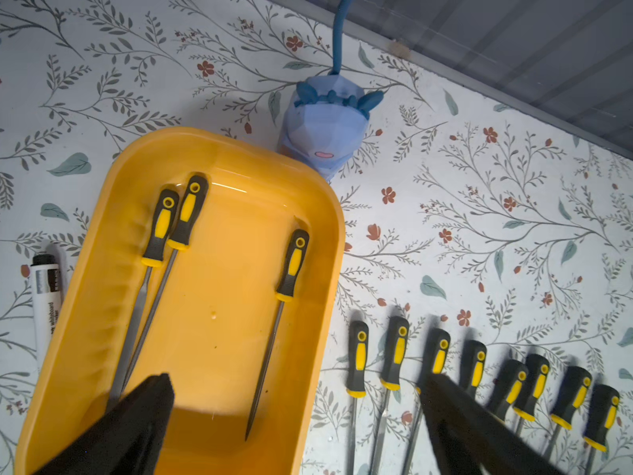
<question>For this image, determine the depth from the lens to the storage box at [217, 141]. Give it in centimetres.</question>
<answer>18.0 centimeters.</answer>
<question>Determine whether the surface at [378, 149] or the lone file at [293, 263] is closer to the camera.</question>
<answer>The lone file at [293, 263].</answer>
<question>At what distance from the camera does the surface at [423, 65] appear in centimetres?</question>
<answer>31.6 centimeters.</answer>
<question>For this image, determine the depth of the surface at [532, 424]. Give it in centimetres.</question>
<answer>29.7 centimeters.</answer>
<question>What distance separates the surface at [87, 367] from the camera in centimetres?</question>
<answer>17.2 centimeters.</answer>
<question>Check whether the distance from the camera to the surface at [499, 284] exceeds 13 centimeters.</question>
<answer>Yep.</answer>
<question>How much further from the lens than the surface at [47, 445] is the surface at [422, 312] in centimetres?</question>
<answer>13.0 centimeters.</answer>
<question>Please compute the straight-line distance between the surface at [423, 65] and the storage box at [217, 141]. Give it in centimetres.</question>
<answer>26.3 centimeters.</answer>
